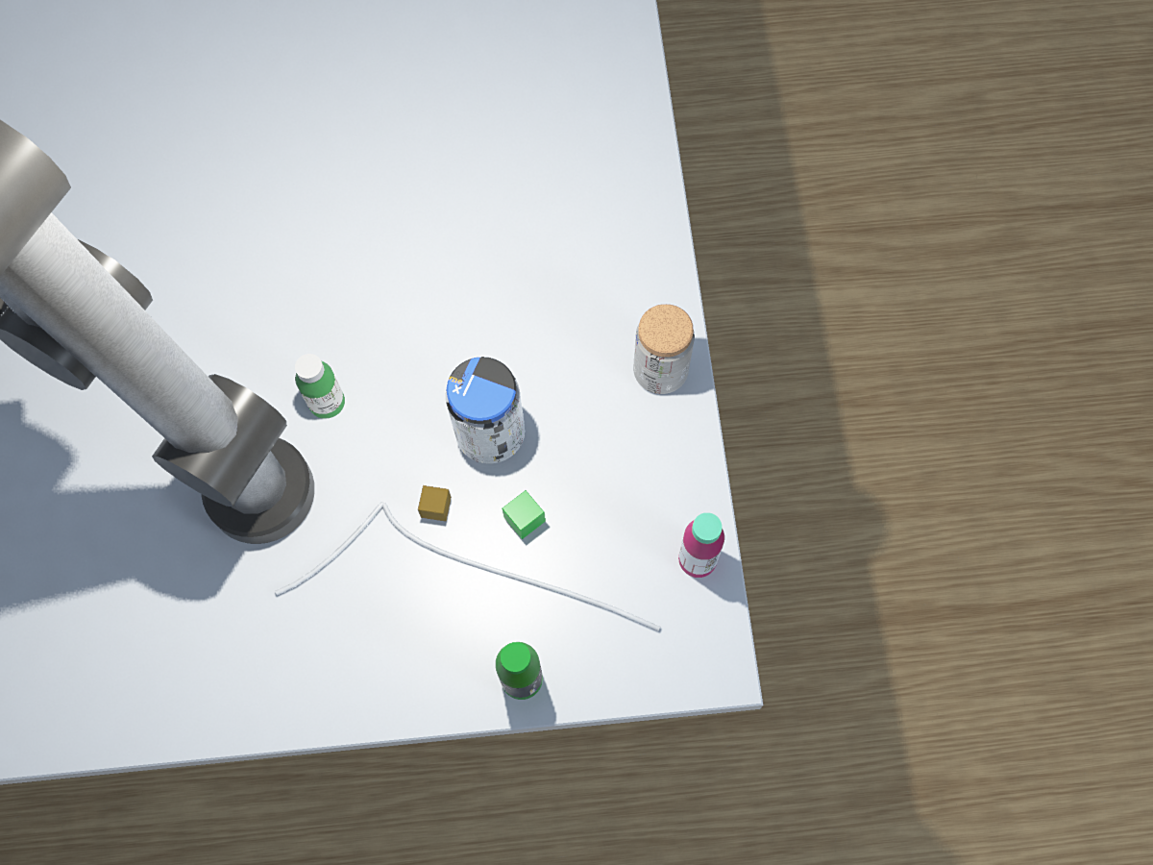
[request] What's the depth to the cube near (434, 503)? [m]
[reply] Maybe 1.37m.
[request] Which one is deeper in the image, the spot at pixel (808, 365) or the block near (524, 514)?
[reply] The spot at pixel (808, 365) lies farther out.
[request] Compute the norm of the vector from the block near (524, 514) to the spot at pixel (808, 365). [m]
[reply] Best guess: 1.15m.
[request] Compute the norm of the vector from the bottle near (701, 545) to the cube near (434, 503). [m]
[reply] Roughly 0.31m.
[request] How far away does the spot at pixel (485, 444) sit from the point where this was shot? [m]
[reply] Around 1.35m.
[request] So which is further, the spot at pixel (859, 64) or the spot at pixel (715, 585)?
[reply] The spot at pixel (859, 64) is further away.
